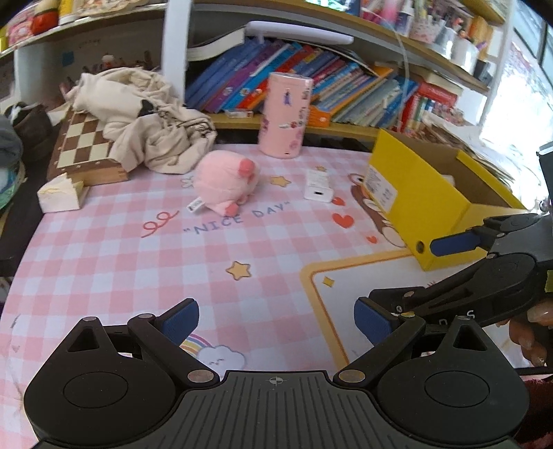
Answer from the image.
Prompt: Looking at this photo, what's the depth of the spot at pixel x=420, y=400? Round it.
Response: ~5 centimetres.

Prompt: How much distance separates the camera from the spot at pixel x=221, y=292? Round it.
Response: ~25 centimetres.

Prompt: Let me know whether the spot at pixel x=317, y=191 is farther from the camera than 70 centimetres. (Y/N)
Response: N.

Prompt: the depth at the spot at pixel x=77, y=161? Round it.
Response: ~31 centimetres.

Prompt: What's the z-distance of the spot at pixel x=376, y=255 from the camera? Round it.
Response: ~33 centimetres.

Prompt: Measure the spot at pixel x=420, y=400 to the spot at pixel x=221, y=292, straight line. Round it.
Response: ~22 centimetres.

